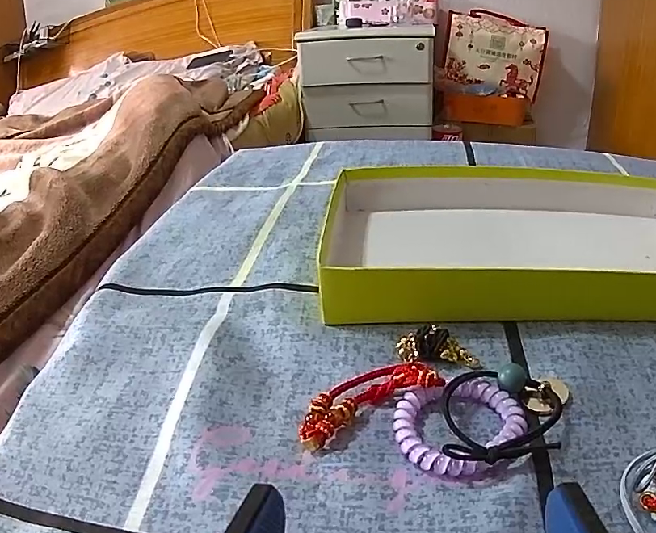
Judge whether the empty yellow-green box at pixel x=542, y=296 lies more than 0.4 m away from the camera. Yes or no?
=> no
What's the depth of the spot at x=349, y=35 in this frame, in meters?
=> about 1.33 m
